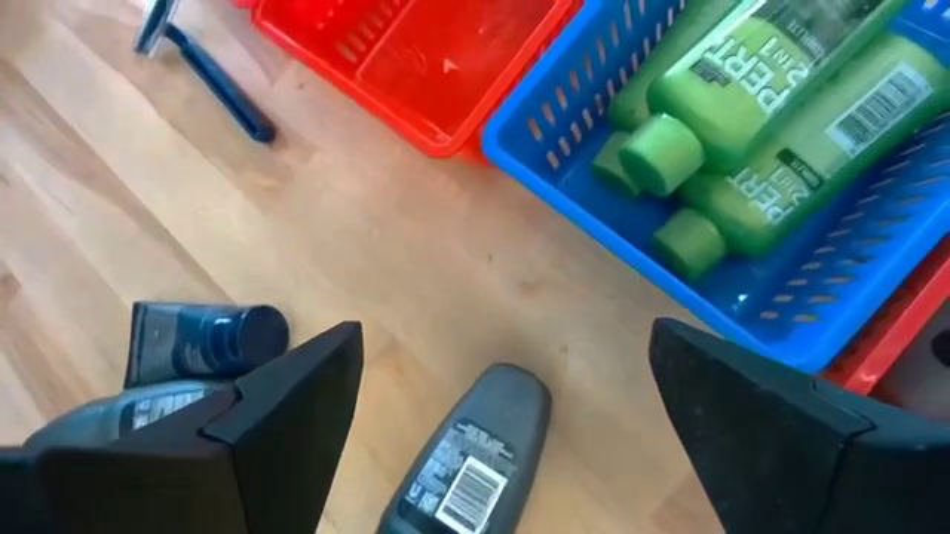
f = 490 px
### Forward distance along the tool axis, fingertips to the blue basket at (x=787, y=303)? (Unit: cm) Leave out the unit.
4.3

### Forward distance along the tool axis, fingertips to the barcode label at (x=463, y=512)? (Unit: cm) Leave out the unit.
2.5

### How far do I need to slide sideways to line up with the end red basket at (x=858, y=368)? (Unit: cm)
right by 8.2

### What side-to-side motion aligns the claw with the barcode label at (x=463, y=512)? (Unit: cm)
left by 1.4

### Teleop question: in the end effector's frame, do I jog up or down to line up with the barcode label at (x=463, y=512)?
down

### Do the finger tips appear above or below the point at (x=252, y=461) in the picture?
above

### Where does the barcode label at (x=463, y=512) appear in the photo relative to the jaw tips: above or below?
below

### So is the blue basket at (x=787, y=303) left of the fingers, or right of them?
right

